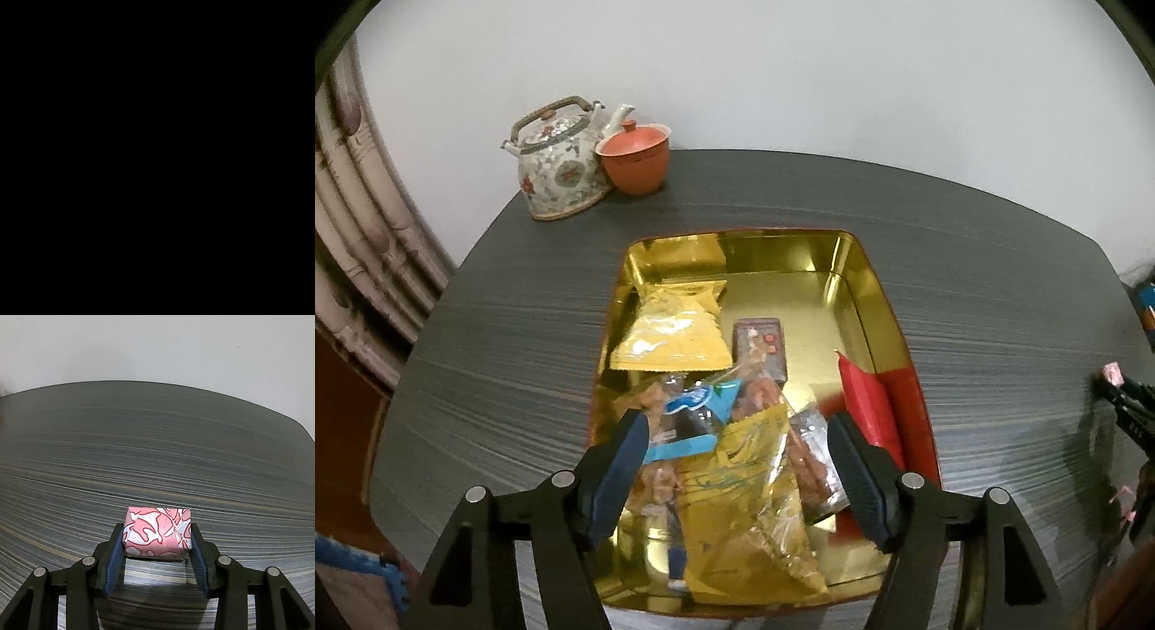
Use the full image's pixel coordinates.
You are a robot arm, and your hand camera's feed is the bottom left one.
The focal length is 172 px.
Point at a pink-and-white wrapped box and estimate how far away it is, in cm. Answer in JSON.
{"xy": [158, 533], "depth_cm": 10.3}
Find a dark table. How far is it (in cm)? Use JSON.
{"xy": [156, 451], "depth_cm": 19.7}
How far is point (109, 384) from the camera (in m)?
0.340
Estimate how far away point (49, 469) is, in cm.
17.1
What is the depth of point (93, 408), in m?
0.260
